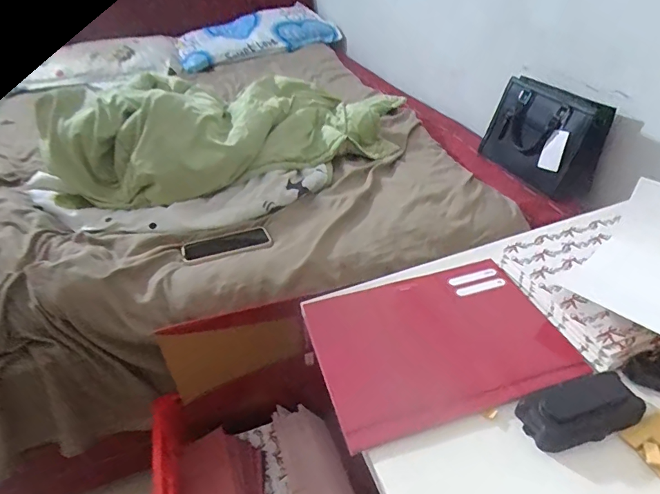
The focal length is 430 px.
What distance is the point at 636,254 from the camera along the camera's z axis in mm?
535

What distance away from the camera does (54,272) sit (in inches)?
26.43

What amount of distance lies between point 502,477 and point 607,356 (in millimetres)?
169

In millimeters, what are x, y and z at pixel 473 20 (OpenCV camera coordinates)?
(411, -650, 1240)

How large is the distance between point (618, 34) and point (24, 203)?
130.5cm

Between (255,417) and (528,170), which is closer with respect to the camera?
(255,417)

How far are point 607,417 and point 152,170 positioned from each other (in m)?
0.86

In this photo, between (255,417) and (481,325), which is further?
(255,417)

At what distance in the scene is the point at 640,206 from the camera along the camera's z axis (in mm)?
541

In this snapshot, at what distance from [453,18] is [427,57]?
15.6 cm

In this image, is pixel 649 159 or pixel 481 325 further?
pixel 649 159

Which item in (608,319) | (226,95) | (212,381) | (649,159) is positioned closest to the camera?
(608,319)

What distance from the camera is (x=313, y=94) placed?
121.2 centimetres

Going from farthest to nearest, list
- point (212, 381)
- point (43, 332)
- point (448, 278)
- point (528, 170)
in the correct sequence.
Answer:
1. point (528, 170)
2. point (212, 381)
3. point (43, 332)
4. point (448, 278)

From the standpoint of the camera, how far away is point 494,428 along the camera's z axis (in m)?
0.40

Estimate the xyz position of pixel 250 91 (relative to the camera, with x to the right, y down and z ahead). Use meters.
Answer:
(-0.195, -0.382, 1.060)

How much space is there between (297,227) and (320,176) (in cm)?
19.2

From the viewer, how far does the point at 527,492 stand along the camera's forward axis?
368mm

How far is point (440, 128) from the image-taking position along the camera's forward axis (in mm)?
1236

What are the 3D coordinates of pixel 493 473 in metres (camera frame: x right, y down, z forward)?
(0.144, 0.199, 0.380)

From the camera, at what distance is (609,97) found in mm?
899

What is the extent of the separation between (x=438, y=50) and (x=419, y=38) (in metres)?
0.12

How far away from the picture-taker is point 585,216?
619 millimetres
